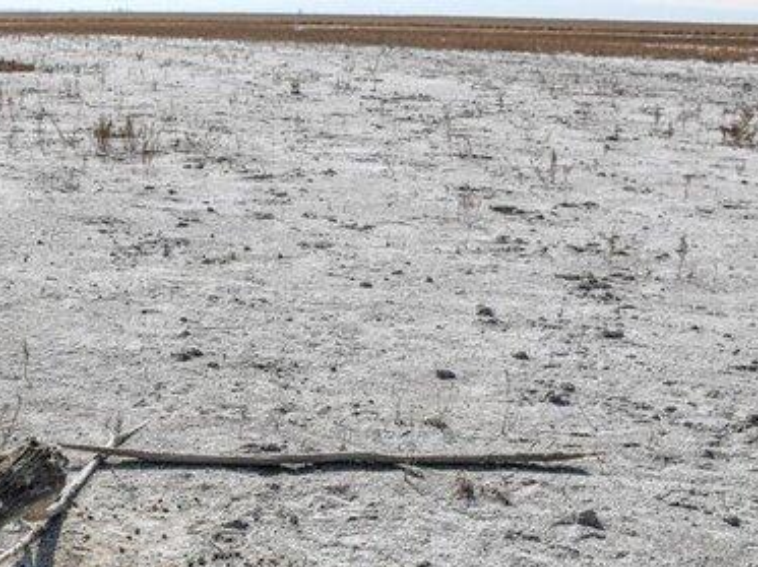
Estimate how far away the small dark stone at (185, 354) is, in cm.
661.3
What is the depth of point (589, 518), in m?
4.75
